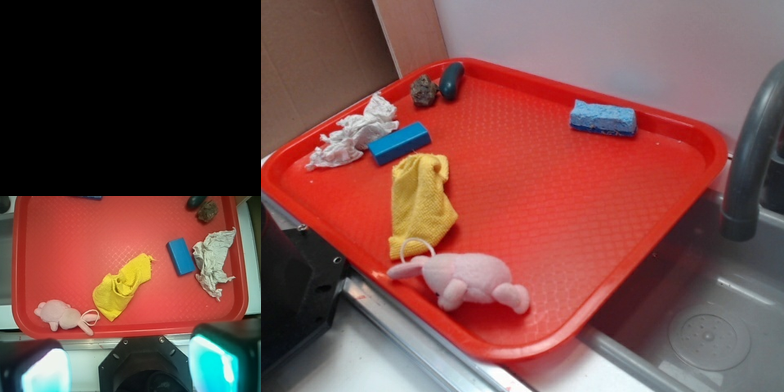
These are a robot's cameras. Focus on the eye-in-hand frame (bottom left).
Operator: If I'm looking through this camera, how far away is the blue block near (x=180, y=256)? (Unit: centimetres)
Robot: 29.7
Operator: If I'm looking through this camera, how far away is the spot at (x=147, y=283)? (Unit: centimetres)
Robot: 30.4
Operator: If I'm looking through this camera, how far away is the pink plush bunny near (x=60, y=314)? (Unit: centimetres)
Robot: 27.6
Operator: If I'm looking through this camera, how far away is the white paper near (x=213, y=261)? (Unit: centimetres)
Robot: 29.7
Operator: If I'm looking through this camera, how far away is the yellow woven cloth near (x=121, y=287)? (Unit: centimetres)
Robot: 28.4
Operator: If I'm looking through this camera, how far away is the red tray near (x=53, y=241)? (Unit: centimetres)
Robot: 30.5
